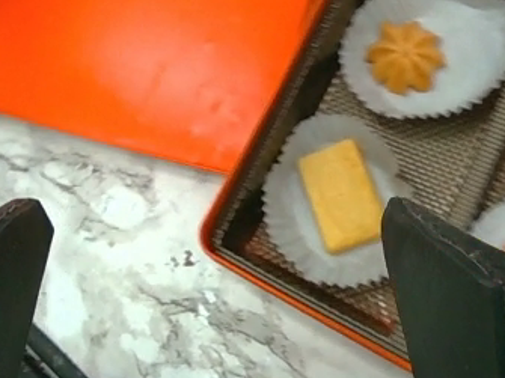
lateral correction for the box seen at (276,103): right
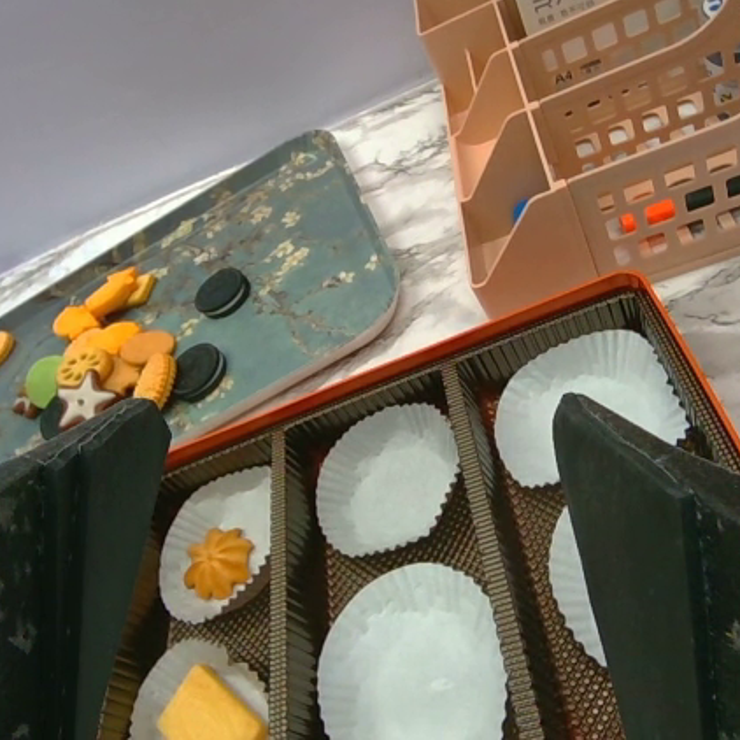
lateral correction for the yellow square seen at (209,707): left
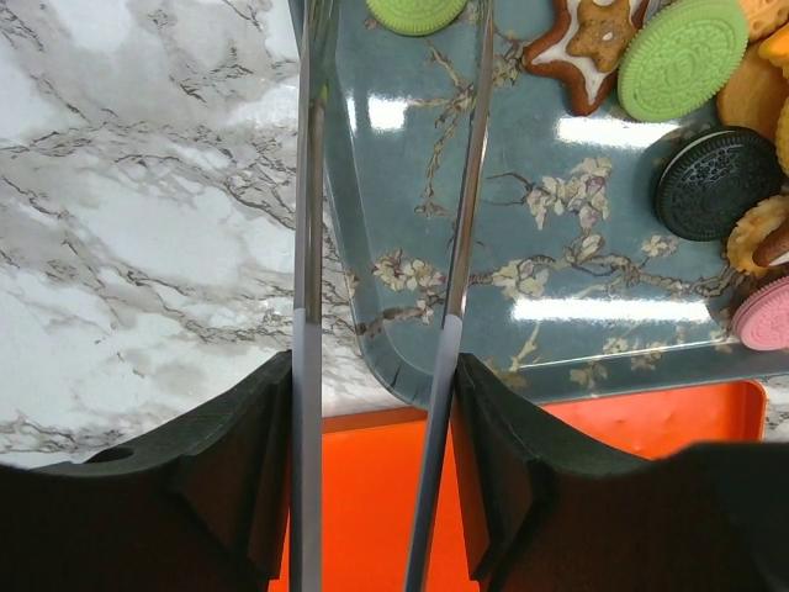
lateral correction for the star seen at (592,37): right
